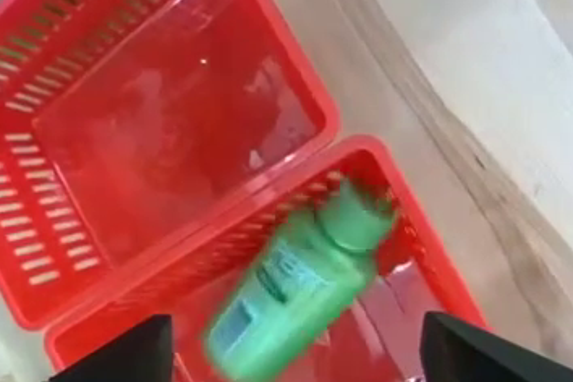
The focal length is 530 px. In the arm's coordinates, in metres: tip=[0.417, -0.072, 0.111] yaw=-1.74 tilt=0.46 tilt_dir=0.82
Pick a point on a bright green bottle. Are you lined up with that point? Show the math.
Bright green bottle: at (293, 295)
Spot straight below the gripper: (393, 269)
Error right in the picture ≈ -0.029 m
Error up in the picture ≈ -0.005 m
Picture right, in the arm's axes = (cos(yaw), sin(yaw)) = (cos(-1.74), sin(-1.74)) = (-0.168, -0.986)
Picture up, in the arm's axes = (-sin(yaw), cos(yaw)) = (0.986, -0.168)
Move = error right * picture right + error up * picture up = -0.029 * (-0.168, -0.986) + (-0.005) * (0.986, -0.168) = (0.000, 0.029) m
Goal = tip + move = (0.417, -0.072) + (0.000, 0.029) = (0.417, -0.043) m
Distance to move = sqrt(0.000^2 + 0.029^2) = 0.029 m
Lined up (within 0.02 m)? 0.029 >= 0.02, so no
